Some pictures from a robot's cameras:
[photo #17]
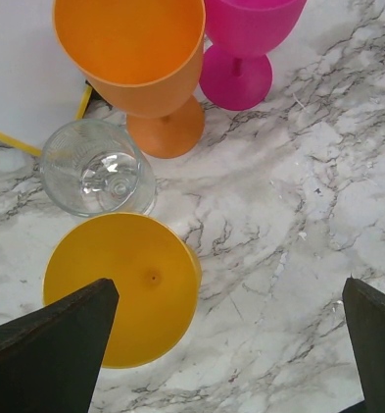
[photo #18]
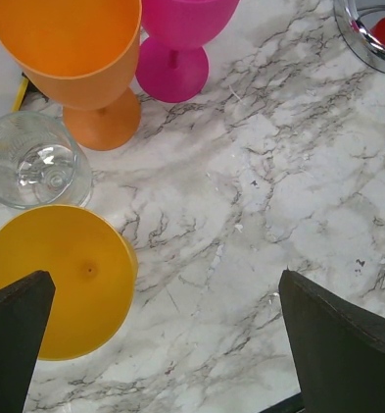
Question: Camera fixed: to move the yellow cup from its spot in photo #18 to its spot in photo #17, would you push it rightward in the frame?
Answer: yes

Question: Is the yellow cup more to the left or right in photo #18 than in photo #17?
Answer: left

